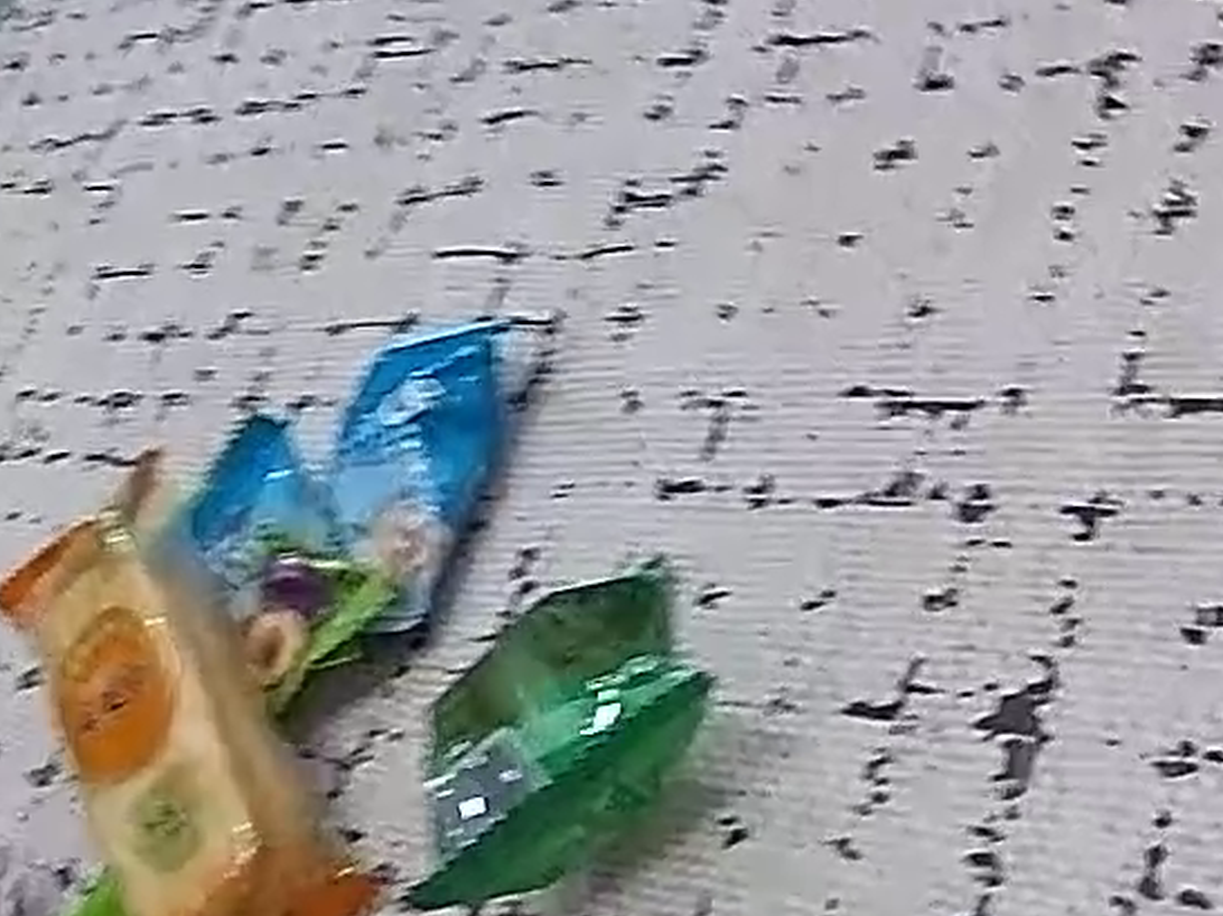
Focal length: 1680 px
If a vertical line is drawn on the image halfway between the cake bar and the dark green packet at [558, 742], is the dark green packet at [558, 742] to its left or right? Return JSON.
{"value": "right"}
Hauling the cake bar over to the dark green packet at [558, 742], which side of the cake bar is the leading side, left or right? Return JSON.
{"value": "right"}
